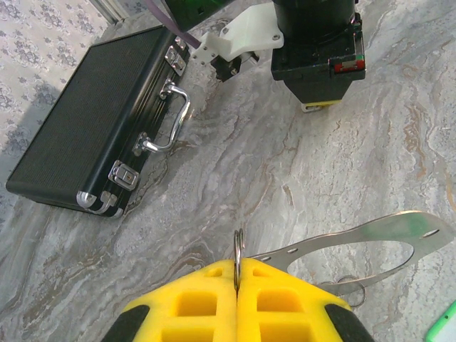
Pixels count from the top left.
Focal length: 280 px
Prompt: How much lateral travel brings the tool tip in line with the green tag at x=445, y=330?
Options: right by 0.139 m | left by 0.139 m
Response: right by 0.139 m

Prompt: Identify whether the end effector should move up or down in the wrist image to point at the green tag at x=445, y=330.
Options: up | down
Response: down

Prompt: What forward distance along the gripper's pointing direction separates the fingertips from the green tag at x=445, y=330?
Options: 0.053 m | 0.087 m
Response: 0.053 m

